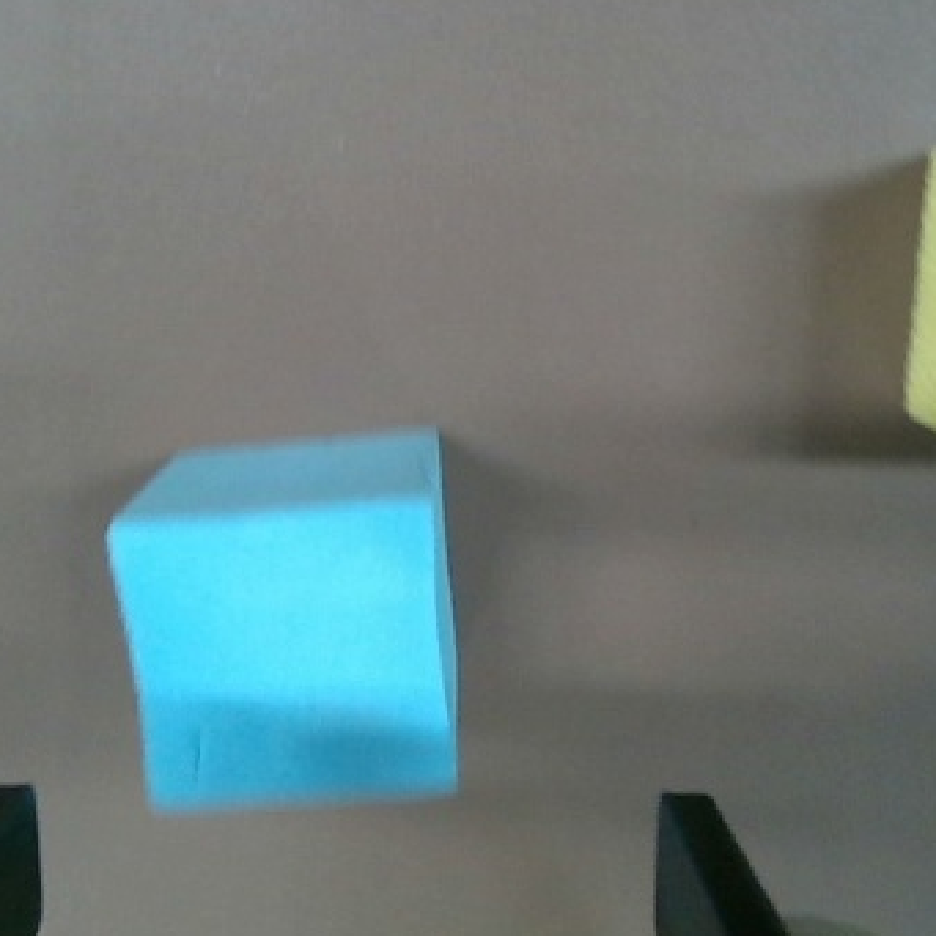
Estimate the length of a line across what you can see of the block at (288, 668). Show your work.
Real size ≈ 7.8 cm
Edges: (270, 445), (300, 803)
Apparent size = √((300 - 270)² + (803 - 445)²) = 359 px
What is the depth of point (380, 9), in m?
0.230
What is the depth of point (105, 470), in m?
0.253
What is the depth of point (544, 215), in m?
0.239
